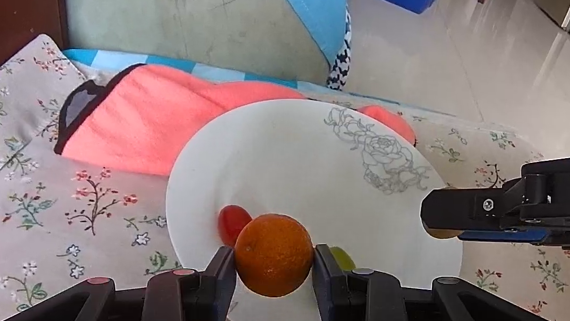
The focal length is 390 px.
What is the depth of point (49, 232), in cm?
22.1
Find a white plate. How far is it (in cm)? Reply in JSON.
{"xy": [327, 165], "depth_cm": 29.4}
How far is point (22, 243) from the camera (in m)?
0.211
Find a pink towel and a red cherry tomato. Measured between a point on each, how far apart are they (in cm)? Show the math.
Pink towel: pixel (134, 123), depth ≈ 27.4 cm
Red cherry tomato: pixel (233, 218), depth ≈ 22.7 cm
Difference across the image ≈ 10.0 cm
Depth difference = 27.4 − 22.7 = 4.7 cm
Distance = √(difference across the image² + depth difference²) = √(10.0² + 4.7²) = 11.0 cm
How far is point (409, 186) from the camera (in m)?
0.287
